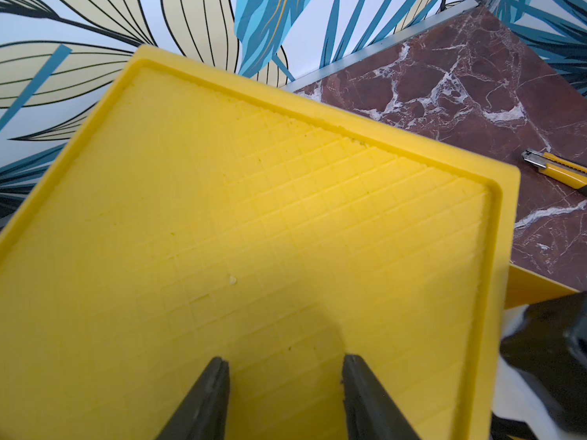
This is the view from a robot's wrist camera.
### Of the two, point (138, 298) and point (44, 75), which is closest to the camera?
point (138, 298)

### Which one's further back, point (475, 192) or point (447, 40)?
point (447, 40)

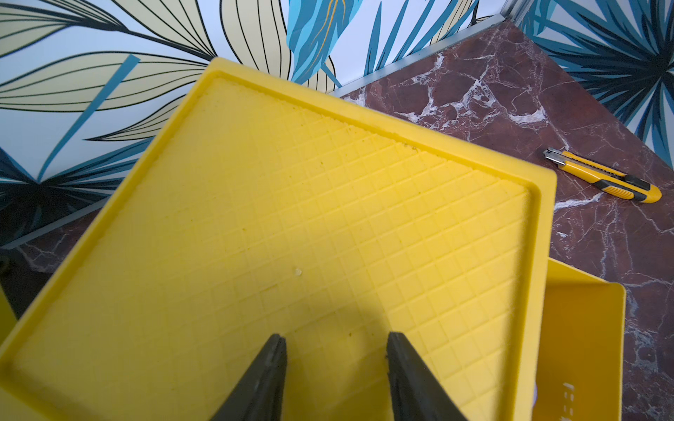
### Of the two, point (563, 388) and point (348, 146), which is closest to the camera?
point (348, 146)

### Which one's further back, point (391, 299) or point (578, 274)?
point (578, 274)

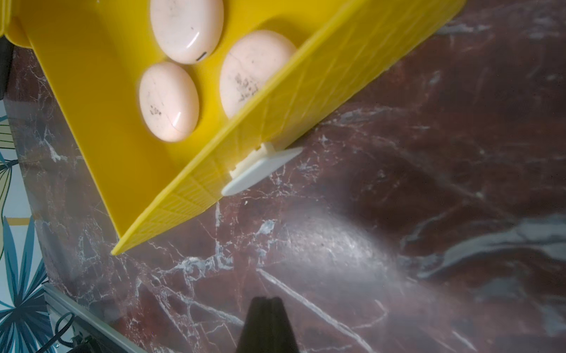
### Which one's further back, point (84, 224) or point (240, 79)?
point (84, 224)

